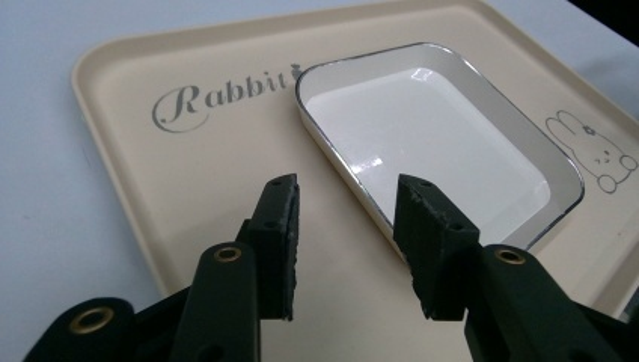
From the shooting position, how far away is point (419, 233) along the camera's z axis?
8.7cm

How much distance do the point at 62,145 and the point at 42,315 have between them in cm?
8.2

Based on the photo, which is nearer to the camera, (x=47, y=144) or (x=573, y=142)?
(x=47, y=144)

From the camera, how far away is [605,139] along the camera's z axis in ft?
0.908

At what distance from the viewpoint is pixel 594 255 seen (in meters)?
0.203

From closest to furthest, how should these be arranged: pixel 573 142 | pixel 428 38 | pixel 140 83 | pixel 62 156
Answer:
pixel 62 156
pixel 140 83
pixel 573 142
pixel 428 38

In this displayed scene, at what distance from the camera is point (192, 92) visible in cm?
19.6

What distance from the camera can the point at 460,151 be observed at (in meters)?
0.224

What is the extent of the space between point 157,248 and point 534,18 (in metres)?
0.467

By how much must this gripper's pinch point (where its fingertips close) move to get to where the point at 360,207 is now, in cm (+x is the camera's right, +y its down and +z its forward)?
(1.3, 0.7, 6.8)

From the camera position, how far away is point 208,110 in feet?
0.628

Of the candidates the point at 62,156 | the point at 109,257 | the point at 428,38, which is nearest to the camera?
the point at 109,257

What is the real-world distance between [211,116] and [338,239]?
0.101 m

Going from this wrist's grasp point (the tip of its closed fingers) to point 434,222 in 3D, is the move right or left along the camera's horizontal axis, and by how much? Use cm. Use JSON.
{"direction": "right", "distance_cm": 1.8}

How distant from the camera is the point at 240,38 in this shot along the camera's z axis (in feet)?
0.746

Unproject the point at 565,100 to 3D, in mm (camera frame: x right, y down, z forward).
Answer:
(226, -74, 298)

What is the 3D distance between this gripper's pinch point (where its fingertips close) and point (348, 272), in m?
0.059

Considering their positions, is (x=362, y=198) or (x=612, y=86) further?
(x=612, y=86)

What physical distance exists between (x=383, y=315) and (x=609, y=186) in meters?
0.217

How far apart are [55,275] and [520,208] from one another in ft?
0.818

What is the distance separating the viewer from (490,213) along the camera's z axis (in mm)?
201

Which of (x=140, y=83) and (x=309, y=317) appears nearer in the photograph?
(x=309, y=317)

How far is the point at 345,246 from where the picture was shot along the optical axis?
16.6cm

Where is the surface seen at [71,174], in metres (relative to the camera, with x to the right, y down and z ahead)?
(-0.118, -0.003, 0.155)

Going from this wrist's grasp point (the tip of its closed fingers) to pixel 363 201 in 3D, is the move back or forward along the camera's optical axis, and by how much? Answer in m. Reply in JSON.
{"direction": "forward", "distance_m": 0.060}

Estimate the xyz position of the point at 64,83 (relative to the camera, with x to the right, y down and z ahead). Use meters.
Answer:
(-0.143, -0.055, 0.182)

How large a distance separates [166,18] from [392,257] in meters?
0.224
